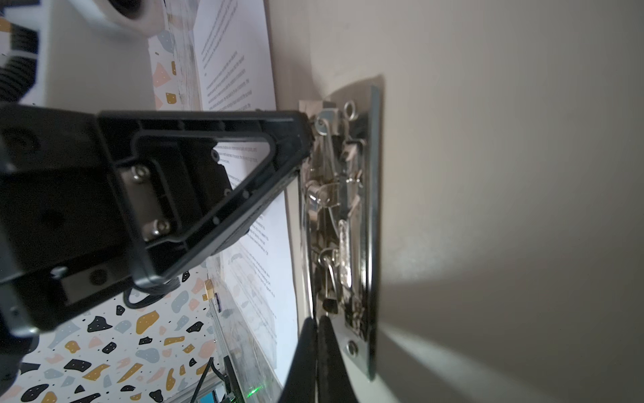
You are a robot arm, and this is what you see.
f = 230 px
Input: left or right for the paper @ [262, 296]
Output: From what I can see, left.
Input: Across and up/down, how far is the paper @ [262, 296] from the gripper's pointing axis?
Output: Move 45 mm to the left and 71 mm down.
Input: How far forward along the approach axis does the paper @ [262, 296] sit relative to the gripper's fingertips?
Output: 80 mm ahead.
